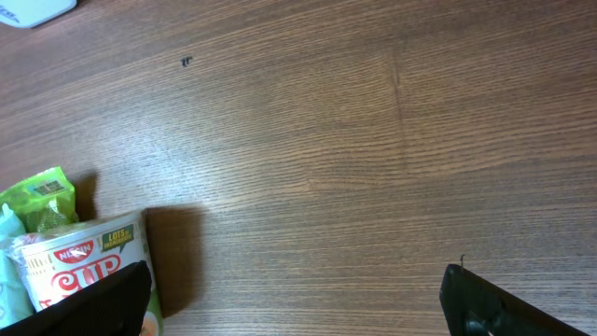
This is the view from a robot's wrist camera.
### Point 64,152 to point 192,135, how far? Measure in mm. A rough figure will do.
147 mm

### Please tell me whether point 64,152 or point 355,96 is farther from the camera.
Point 64,152

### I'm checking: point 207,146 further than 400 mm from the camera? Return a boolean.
False

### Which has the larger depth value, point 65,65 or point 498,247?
Point 65,65

